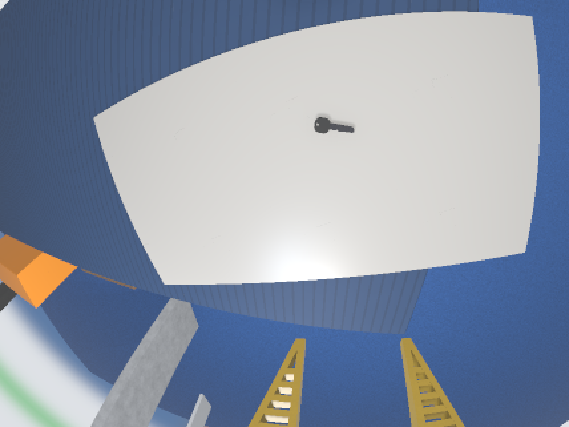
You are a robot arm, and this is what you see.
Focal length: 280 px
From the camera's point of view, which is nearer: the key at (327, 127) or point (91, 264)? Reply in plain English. I'd say the key at (327, 127).
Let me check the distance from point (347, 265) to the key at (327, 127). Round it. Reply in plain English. I'd say 21cm.
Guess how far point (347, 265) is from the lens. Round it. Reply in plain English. Close to 41cm.
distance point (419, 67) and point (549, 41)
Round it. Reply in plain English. Around 112cm.
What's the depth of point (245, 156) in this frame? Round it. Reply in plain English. Roughly 37cm.
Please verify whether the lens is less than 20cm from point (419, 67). No.
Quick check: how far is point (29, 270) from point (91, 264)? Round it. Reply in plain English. Roughly 61cm.
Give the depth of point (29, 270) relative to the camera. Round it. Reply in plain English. About 82cm from the camera.
